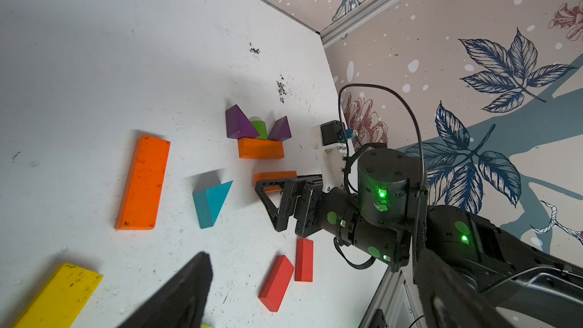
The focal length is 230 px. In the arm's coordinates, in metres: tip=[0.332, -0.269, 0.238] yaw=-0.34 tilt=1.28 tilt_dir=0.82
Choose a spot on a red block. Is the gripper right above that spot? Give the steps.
Red block: at (279, 277)
Spot straight below the gripper: (118, 282)
Gap right in the picture ≈ 0.190 m
Gap up in the picture ≈ 0.013 m
Picture right, in the arm's axes = (cos(yaw), sin(yaw)) = (cos(-0.34), sin(-0.34)) = (0.943, -0.333)
Picture up, in the arm's axes = (-sin(yaw), cos(yaw)) = (0.333, 0.943)
Move = gap right · picture right + gap up · picture up = 0.190 · (0.943, -0.333) + 0.013 · (0.333, 0.943) = (0.183, -0.051) m
Target = tip + move = (0.332, -0.269) + (0.183, -0.051) = (0.515, -0.320) m
Distance to move = √(0.183² + (-0.051)²) = 0.190 m
Lined up (within 0.02 m)? 0.190 ≥ 0.02, so no
